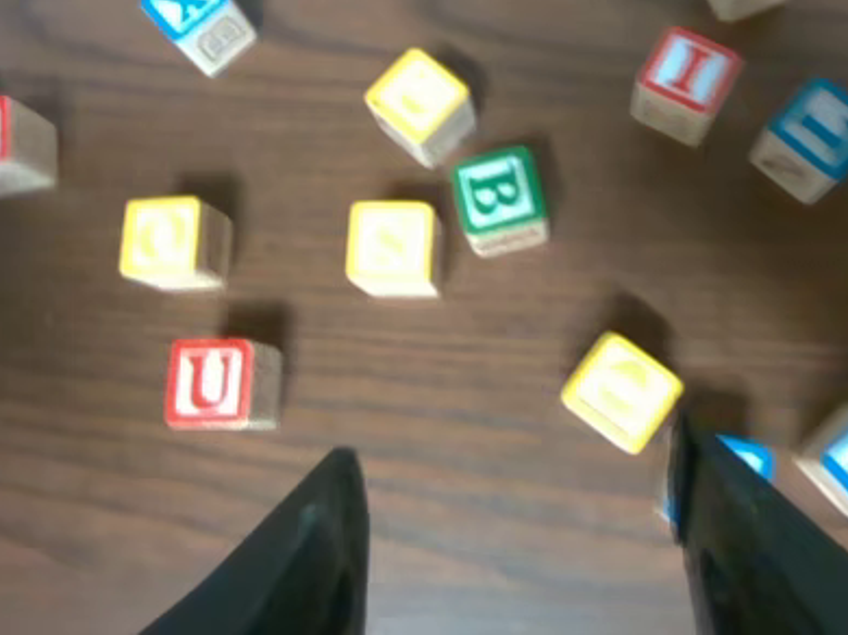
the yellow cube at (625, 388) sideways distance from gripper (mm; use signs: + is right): 41
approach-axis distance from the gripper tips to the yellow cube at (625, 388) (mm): 124
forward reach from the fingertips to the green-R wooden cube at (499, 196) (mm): 172
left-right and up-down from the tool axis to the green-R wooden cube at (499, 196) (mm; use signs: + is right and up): -1, -22
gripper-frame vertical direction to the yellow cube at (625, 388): down
